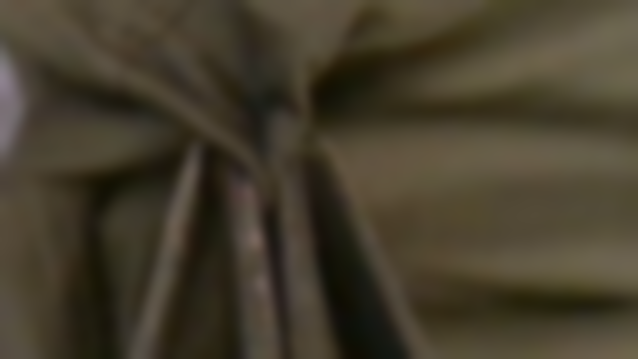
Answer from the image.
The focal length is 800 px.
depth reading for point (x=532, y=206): 169 mm.
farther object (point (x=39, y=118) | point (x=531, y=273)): Point (x=531, y=273).
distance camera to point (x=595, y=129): 174 mm.
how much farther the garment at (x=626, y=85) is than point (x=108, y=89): 38 mm.
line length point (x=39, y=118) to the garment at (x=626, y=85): 118 mm.
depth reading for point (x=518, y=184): 168 mm.
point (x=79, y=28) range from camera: 135 mm.
